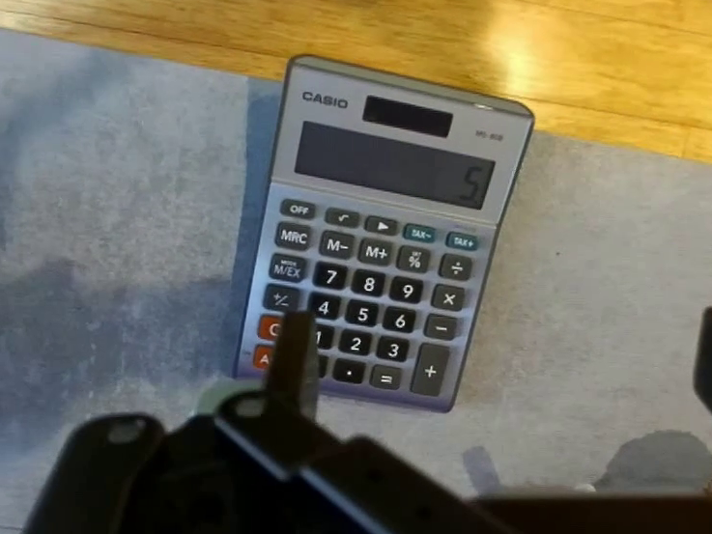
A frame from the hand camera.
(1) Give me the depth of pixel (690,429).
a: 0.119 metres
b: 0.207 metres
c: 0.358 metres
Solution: c
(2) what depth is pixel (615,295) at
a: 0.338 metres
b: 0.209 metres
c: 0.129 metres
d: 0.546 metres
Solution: a
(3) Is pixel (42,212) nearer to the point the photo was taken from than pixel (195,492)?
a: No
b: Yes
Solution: a
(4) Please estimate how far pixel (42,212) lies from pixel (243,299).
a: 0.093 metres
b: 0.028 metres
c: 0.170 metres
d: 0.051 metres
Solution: a
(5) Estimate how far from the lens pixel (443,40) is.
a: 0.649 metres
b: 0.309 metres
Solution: b
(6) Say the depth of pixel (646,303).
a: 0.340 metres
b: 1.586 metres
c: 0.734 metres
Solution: a
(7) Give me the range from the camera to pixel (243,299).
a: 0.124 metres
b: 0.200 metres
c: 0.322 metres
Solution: c
